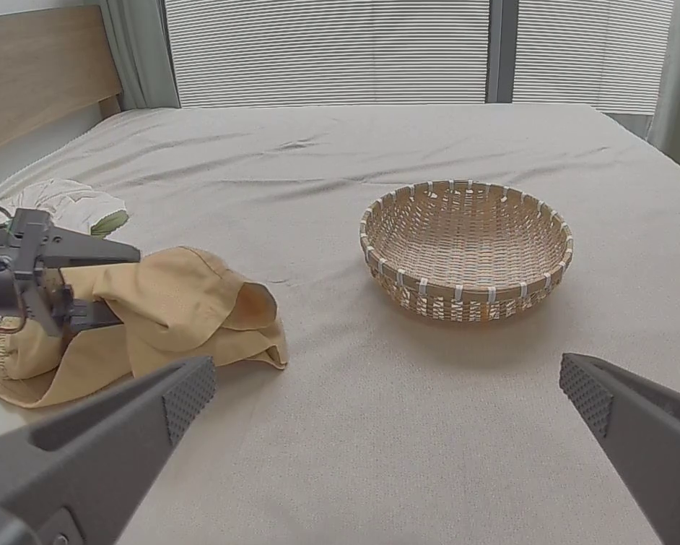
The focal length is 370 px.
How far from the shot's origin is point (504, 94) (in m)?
1.196

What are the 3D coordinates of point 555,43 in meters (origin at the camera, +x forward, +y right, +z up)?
(1.053, 0.793, 0.809)

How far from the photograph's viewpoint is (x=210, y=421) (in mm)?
379

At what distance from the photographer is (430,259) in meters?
0.548

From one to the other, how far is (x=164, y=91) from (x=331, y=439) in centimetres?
154.1

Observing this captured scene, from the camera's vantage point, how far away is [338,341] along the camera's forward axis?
0.442 metres

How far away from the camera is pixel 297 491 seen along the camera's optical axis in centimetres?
31.7

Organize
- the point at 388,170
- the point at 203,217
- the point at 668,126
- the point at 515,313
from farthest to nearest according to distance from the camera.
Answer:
1. the point at 668,126
2. the point at 388,170
3. the point at 203,217
4. the point at 515,313

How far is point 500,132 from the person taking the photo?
944 mm

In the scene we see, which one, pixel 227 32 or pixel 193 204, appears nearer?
pixel 193 204

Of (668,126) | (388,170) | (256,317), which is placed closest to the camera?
(256,317)

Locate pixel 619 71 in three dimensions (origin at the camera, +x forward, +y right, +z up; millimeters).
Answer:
(1058, 1089, 722)

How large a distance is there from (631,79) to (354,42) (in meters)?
1.147

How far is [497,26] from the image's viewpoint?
107.4 cm

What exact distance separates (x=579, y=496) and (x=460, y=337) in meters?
0.206

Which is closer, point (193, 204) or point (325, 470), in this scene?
point (325, 470)

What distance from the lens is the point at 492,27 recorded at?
1.117m

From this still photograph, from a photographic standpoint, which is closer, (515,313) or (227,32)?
(515,313)

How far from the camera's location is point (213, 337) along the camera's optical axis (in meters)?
0.365

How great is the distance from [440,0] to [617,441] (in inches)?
59.64

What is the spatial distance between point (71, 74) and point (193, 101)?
528 millimetres

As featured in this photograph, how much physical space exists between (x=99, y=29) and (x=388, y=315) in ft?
5.353

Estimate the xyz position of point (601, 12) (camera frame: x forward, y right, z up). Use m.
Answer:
(0.939, 0.963, 0.903)
